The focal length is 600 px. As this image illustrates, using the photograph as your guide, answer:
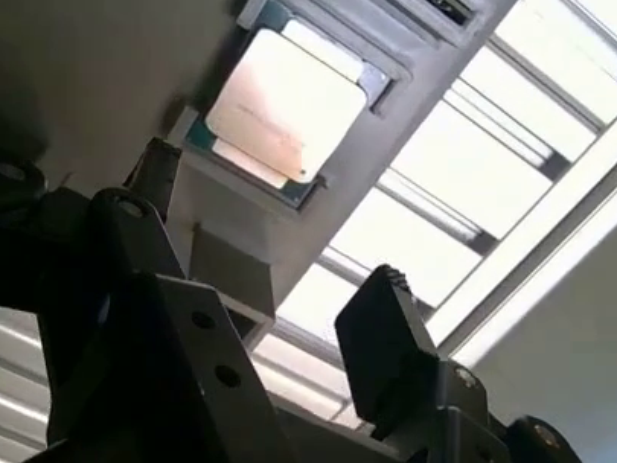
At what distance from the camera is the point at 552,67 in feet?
0.738

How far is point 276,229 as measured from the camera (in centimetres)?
23.1

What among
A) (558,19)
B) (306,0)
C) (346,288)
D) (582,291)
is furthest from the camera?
(582,291)

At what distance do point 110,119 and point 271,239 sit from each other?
0.244 feet

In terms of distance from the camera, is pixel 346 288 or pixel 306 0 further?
pixel 346 288

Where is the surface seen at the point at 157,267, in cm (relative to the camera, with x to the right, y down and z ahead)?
(-2.4, 0.6, 9.4)

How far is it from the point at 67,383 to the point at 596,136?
0.714 feet

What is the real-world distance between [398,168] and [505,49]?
0.055 meters

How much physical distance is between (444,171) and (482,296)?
2.50 inches

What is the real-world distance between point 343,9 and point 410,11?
0.025 meters

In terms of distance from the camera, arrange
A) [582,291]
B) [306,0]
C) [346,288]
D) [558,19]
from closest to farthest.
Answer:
1. [306,0]
2. [558,19]
3. [346,288]
4. [582,291]

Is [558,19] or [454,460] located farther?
[558,19]

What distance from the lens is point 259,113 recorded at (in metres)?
0.195

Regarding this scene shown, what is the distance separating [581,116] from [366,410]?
161 mm

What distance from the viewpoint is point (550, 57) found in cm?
22.3

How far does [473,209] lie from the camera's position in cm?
24.7

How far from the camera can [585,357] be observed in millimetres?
605

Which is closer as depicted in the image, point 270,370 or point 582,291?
point 270,370

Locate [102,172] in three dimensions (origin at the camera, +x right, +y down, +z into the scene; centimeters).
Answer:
(-7.4, -2.1, 21.2)

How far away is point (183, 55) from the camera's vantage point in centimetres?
19.8

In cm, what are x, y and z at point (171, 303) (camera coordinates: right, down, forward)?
(-2.0, 1.0, 8.4)

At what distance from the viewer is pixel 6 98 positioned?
0.196 m

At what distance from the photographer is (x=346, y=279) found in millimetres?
254
